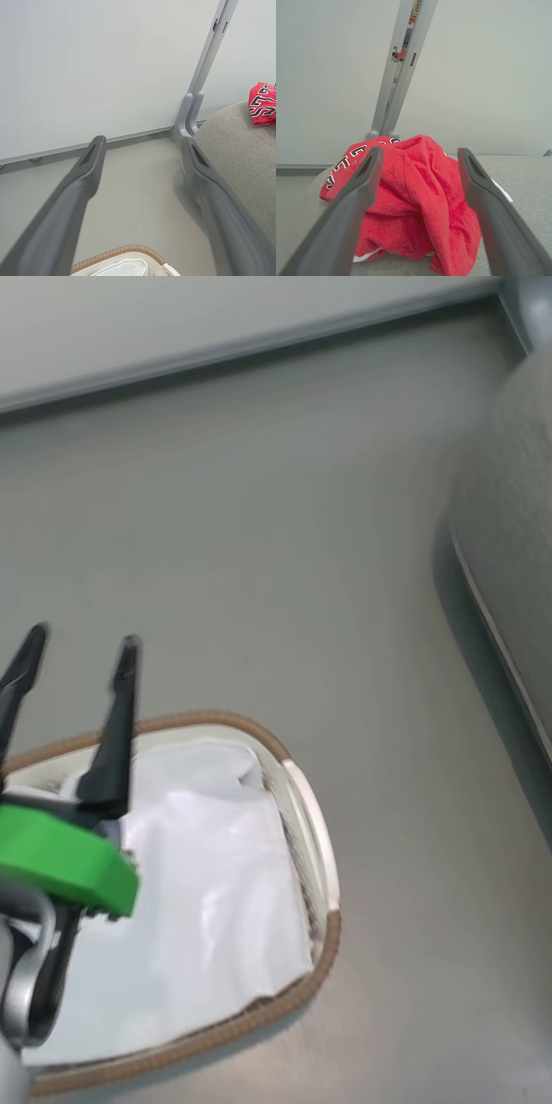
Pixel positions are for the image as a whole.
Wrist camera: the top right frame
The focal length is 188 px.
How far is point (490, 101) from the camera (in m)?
0.690
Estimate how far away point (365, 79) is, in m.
0.509
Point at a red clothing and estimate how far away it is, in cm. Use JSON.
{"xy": [417, 199], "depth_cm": 16.1}
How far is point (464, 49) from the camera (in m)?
0.536
